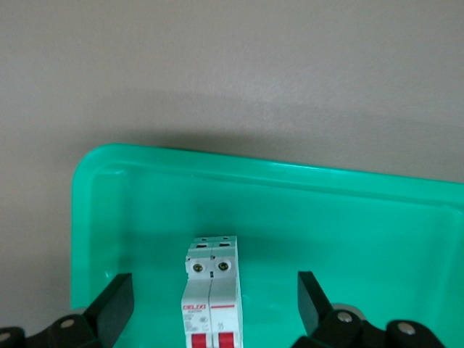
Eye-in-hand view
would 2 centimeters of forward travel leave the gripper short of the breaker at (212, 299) no
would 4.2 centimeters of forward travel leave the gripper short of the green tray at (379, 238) yes
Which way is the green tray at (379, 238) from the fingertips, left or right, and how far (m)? right by 0.132
